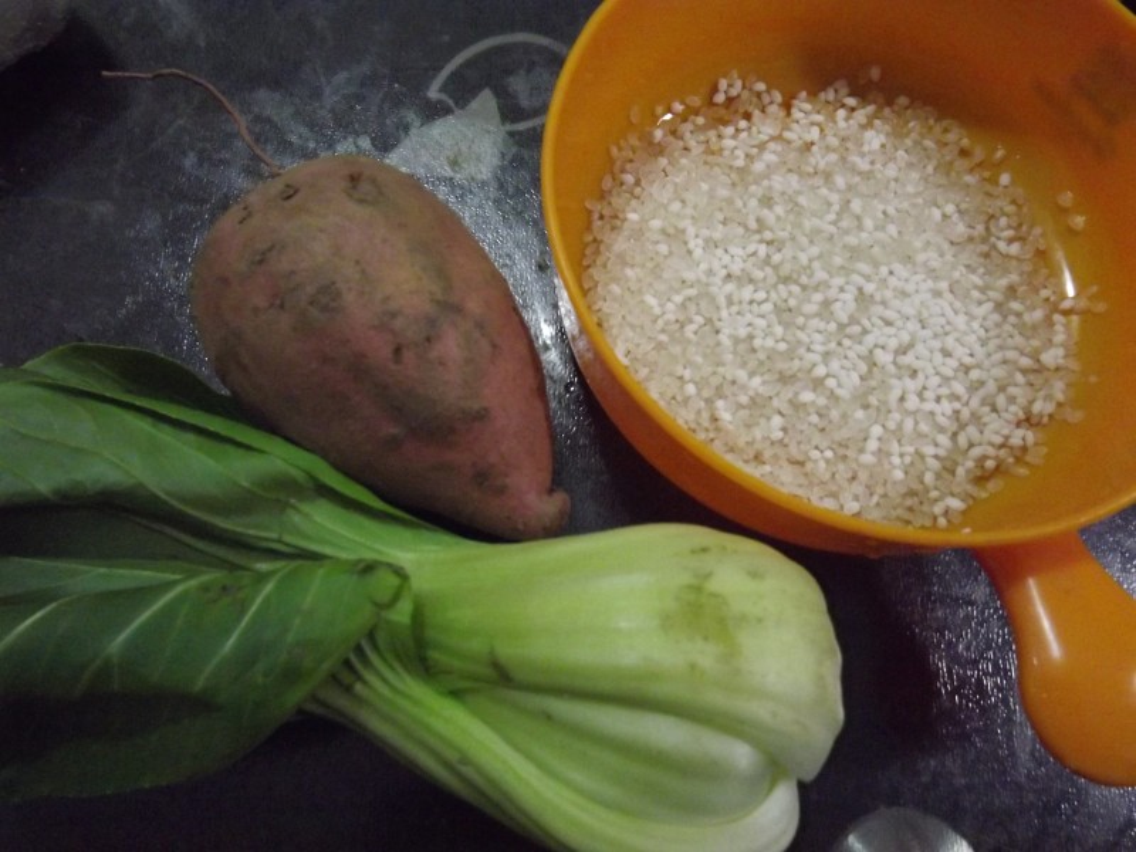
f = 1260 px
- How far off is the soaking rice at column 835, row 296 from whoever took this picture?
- 34.3 cm.
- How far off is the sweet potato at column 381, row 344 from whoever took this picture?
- 29.6 cm.
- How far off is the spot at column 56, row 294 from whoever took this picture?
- 36.8 cm.
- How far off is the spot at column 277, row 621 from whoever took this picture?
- 27.9 cm.
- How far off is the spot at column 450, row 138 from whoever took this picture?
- 38.6 cm.
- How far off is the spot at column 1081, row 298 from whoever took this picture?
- 35.7 cm.
